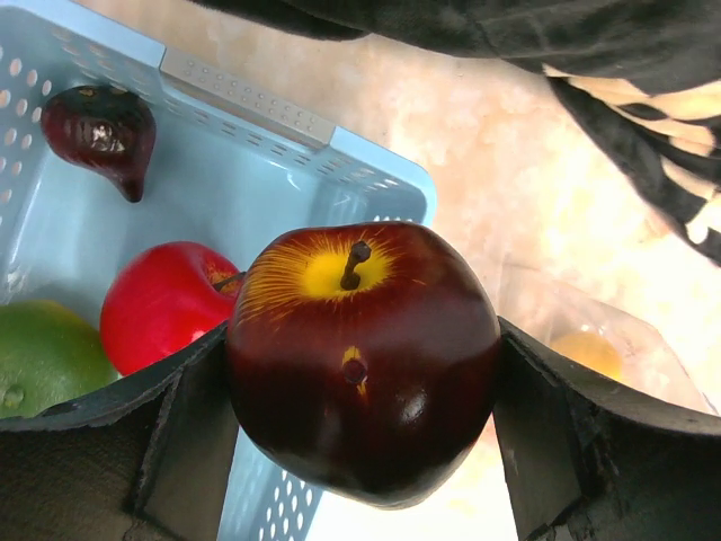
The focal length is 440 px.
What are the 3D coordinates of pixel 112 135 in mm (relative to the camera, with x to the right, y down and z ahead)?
(-123, -66, 212)

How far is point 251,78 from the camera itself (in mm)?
274

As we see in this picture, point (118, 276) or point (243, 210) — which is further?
point (243, 210)

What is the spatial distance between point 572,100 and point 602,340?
0.651 ft

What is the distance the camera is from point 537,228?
1.168 ft

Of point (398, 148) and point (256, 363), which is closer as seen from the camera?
point (256, 363)

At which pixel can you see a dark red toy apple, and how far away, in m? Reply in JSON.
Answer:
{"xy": [361, 383], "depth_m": 0.090}

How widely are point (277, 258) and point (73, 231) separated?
20.3cm

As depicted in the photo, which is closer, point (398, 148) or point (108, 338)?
point (108, 338)

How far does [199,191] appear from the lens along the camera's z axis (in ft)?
0.891

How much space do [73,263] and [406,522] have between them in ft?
1.010

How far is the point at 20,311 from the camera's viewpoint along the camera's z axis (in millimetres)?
216

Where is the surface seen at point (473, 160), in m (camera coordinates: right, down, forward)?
(0.081, -0.083, 0.330)

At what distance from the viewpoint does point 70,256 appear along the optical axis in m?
0.254

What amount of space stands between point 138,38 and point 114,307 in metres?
0.120

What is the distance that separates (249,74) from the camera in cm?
27.3

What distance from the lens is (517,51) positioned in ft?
0.792

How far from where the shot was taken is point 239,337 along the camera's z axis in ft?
0.345
